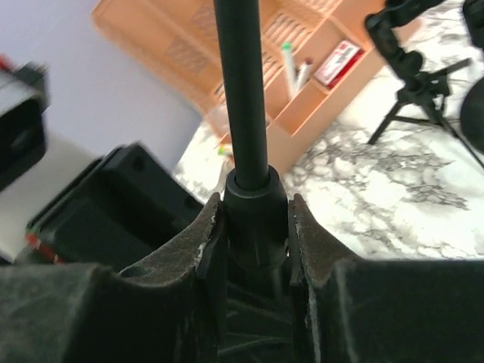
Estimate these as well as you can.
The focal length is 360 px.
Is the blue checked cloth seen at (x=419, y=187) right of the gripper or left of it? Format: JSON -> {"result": null}
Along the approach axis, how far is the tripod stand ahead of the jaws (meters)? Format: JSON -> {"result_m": 0.194}
